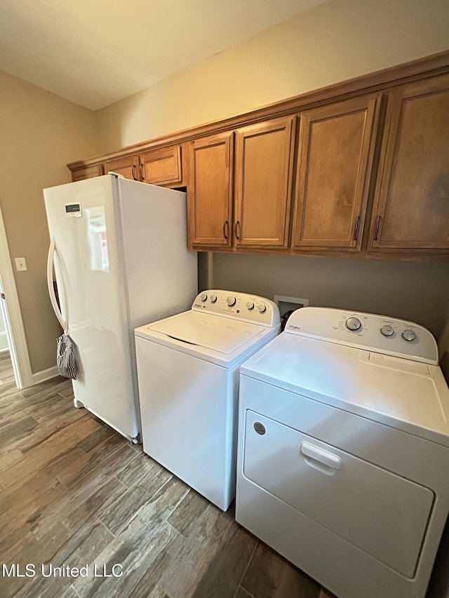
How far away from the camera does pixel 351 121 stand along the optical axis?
1148mm

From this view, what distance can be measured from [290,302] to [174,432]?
1.14 meters

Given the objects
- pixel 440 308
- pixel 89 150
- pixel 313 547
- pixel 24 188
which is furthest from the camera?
pixel 89 150

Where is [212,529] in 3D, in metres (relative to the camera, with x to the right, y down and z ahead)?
(-0.06, 1.19, 1.28)

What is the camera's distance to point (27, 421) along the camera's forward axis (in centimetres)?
201

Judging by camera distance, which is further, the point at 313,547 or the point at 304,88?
the point at 304,88

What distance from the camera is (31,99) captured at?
2.17 m

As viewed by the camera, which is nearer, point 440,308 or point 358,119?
point 358,119

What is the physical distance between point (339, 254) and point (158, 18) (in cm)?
175

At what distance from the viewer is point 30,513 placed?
1.36 m

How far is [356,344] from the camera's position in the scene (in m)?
1.31

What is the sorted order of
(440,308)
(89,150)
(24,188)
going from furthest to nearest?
(89,150) > (24,188) > (440,308)

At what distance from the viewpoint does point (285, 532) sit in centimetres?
111

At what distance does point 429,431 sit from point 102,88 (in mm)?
3205

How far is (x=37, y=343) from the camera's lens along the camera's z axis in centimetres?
246

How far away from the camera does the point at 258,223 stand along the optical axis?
1497mm

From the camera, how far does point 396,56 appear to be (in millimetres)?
1280

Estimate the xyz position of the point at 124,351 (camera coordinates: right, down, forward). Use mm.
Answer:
(-635, 334, 1589)

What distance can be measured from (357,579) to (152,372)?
1.23 meters

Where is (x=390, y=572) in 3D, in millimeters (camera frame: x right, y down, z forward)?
(578, 954, 872)

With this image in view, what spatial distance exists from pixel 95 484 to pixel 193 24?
2861mm

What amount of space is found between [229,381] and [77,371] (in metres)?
1.44

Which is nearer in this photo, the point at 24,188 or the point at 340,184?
the point at 340,184
